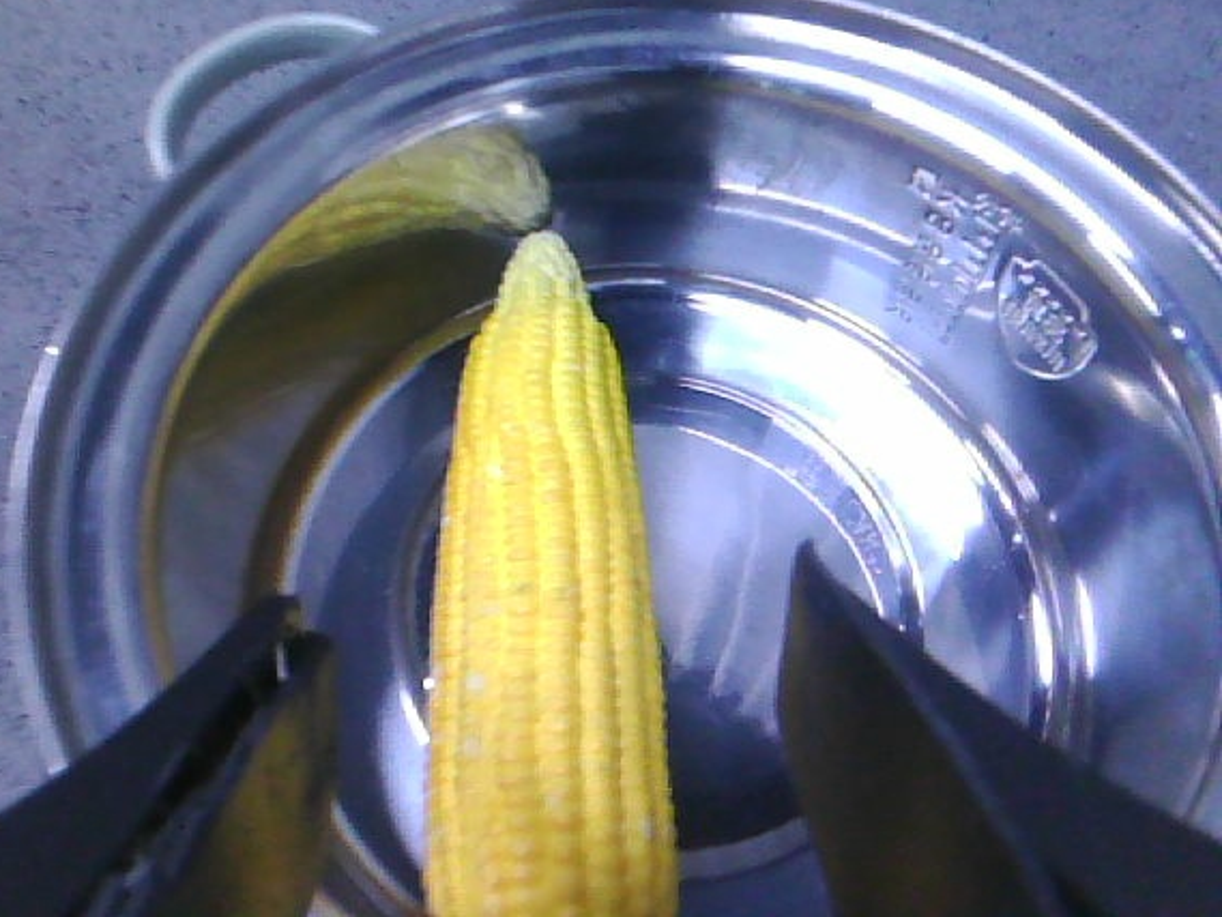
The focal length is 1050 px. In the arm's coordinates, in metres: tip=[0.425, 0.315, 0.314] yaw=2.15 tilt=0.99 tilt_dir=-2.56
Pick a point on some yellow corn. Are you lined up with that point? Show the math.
Yellow corn: pixel (550, 808)
Where the gripper would land, going straight down: (562, 849)
Error right in the image ≈ -0.002 m
Error up in the image ≈ 0.007 m
Image right, in the arm's axes = (cos(yaw), sin(yaw)) = (cos(2.15), sin(2.15)) = (-0.547, 0.837)
Image up, in the arm's axes = (-sin(yaw), cos(yaw)) = (-0.837, -0.547)
Move = error right × image right + error up × image up = -0.002 × (-0.547, 0.837) + 0.007 × (-0.837, -0.547) = (-0.005, -0.006) m
New position = tip + move = (0.425, 0.315) + (-0.005, -0.006) = (0.420, 0.309) m
Distance to move = √((-0.005)² + (-0.006)²) = 0.008 m
Lined up (within 0.02 m)? 0.008 < 0.02, so yes
